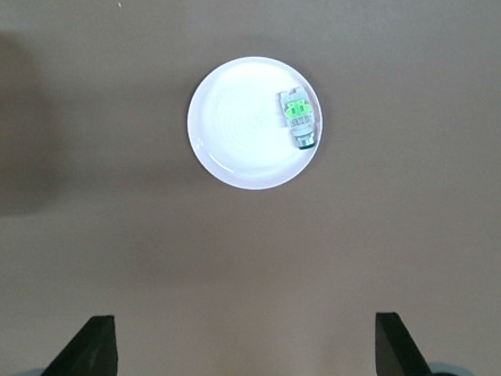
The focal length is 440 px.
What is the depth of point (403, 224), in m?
0.671
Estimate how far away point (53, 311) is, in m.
0.680
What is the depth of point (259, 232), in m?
0.663
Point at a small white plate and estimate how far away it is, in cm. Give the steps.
Location: (241, 138)
Opposite edges: (188, 123), (322, 123)
Span in the image = 322 - 188 = 134 px
Real span ~ 18.3 cm
Distance = focal length * real span / span in the image = 440 * 18.3 / 134 = 60.1 cm
